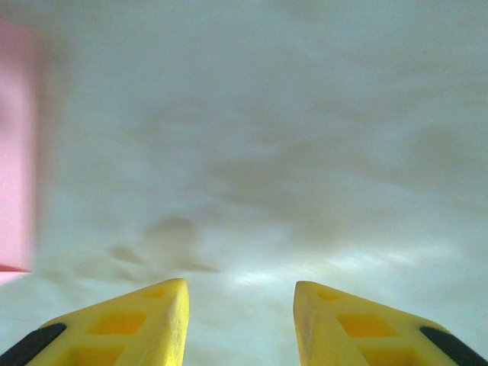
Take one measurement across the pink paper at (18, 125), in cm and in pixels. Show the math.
True size ≈ 10.2 cm
Edges: (18, 27), (18, 276)
Size in the image = 276 - 27 = 249 px
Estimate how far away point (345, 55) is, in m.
0.094
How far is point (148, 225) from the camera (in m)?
0.119
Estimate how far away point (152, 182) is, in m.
0.113
